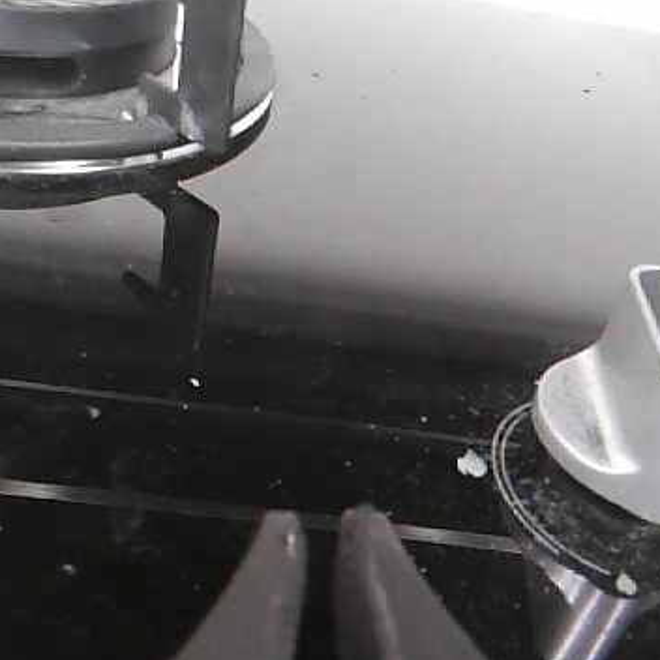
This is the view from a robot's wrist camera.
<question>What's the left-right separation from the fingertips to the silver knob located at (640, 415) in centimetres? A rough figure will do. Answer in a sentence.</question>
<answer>The side-to-side move that centers the gripper on the silver knob located at (640, 415) is 6cm right.</answer>
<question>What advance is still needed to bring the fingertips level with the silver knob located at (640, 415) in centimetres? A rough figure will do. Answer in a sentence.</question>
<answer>In the pointing direction, the distance still to close between the jaws and the silver knob located at (640, 415) is 5cm.</answer>
